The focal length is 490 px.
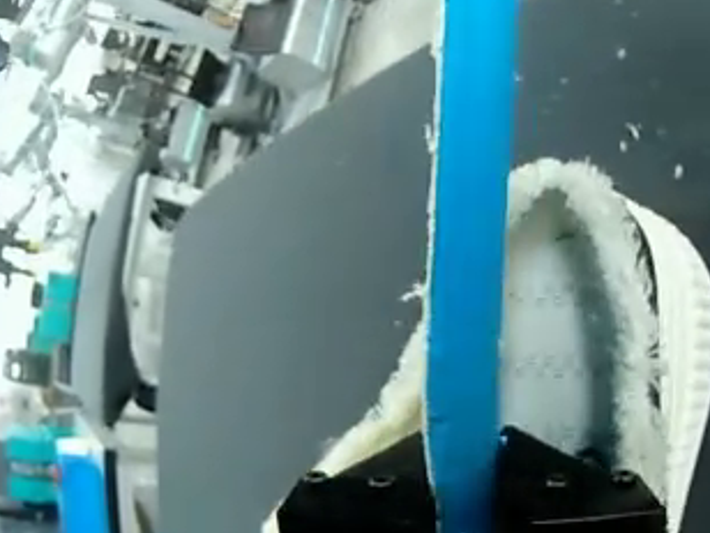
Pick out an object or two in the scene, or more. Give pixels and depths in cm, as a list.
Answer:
- insole [473, 155]: 8.5 cm

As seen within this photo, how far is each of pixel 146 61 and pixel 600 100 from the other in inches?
158.31

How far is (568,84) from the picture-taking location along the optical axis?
0.181m

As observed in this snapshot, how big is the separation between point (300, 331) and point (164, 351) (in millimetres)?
323

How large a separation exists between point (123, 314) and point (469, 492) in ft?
3.739

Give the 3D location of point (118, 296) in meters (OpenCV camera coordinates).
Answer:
(-0.570, 0.070, 1.066)

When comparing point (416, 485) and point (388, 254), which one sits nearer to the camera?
point (416, 485)

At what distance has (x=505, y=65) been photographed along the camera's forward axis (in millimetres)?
83

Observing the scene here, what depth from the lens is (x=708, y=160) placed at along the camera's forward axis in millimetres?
128

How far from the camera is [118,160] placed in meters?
3.889

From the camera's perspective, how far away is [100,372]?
3.431ft

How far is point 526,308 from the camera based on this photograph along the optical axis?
13.8cm

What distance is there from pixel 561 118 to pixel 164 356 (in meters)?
0.509

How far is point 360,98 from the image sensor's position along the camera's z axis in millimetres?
311

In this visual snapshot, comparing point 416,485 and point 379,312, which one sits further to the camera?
point 379,312

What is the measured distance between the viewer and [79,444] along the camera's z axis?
1274 mm

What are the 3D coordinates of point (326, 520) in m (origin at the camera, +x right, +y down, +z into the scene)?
(-0.007, 0.043, 0.075)

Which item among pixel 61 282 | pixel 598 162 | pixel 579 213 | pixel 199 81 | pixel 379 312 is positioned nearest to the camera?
pixel 579 213
